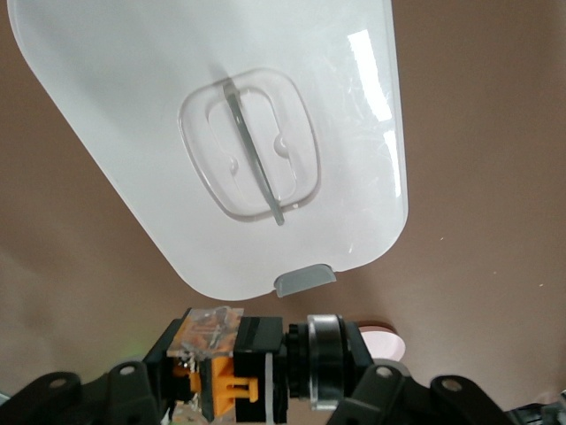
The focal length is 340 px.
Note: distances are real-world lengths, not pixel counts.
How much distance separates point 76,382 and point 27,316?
595 mm

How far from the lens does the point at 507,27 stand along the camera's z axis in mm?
380

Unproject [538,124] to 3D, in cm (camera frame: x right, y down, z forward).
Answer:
(34.0, -12.4, 45.8)

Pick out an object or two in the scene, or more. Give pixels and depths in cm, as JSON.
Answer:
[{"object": "orange switch", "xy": [223, 386], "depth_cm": 11.7}]

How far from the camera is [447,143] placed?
18.13 inches

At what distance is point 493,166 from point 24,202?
2.103ft

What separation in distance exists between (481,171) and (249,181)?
0.379 m

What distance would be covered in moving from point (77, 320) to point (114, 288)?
11.0 centimetres

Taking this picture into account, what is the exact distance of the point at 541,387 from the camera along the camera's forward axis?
0.971 m

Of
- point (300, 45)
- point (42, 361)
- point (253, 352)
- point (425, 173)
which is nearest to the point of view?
point (253, 352)

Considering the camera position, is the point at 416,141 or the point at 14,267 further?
the point at 14,267

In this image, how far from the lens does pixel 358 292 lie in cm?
62.7

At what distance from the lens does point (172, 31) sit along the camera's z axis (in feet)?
0.693

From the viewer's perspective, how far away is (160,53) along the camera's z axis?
21.9 cm

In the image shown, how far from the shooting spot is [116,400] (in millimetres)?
94

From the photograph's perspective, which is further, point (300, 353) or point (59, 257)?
point (59, 257)

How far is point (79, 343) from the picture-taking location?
2.032ft

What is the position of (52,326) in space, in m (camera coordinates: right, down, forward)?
(-0.400, 0.188, 0.582)
